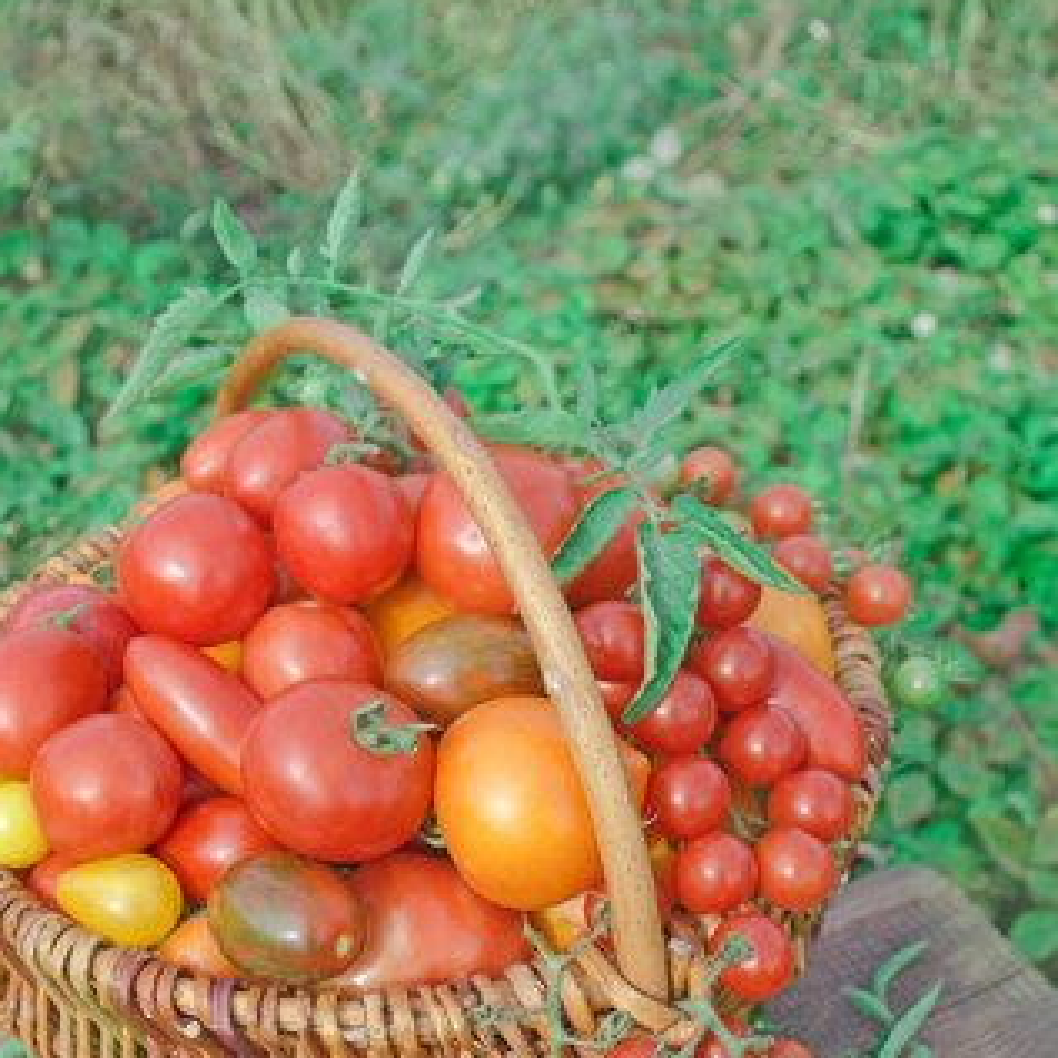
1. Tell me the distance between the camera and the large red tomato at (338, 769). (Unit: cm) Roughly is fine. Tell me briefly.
The depth is 100 centimeters.
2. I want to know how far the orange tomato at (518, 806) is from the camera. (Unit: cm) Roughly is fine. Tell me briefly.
98 centimeters or so.
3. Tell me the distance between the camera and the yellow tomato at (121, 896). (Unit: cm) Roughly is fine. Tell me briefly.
Its depth is about 103 centimeters.
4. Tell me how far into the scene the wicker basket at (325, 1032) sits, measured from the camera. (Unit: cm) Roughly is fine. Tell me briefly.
Around 98 centimeters.
